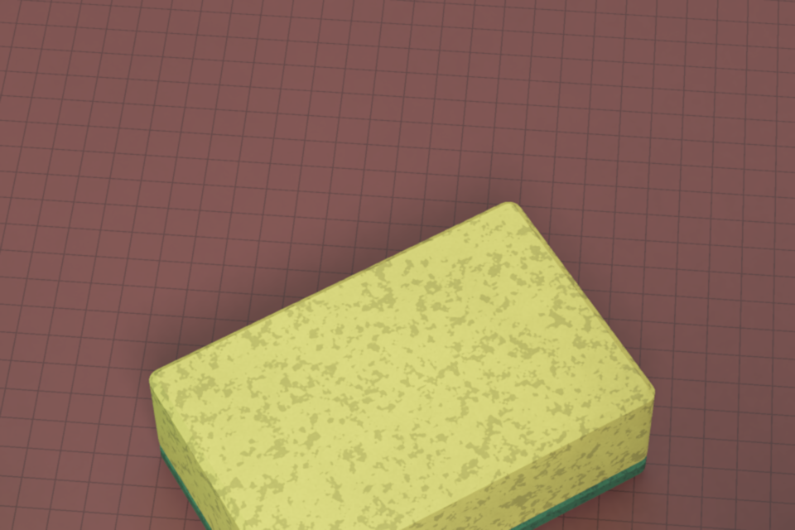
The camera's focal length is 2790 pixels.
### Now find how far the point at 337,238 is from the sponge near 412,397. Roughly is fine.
About 0.09 m apart.

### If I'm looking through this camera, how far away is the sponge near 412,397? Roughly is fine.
0.71 m or so.

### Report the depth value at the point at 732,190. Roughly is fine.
Close to 0.80 m.

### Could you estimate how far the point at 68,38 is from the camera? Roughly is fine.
Looks like 0.83 m.

